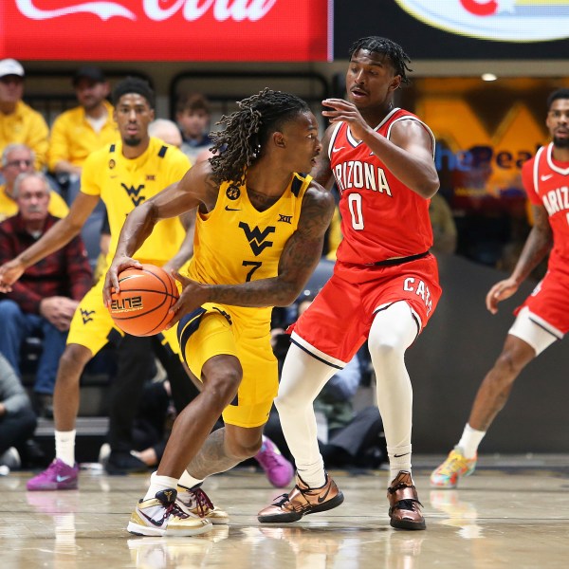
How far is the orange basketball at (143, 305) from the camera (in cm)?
900.0
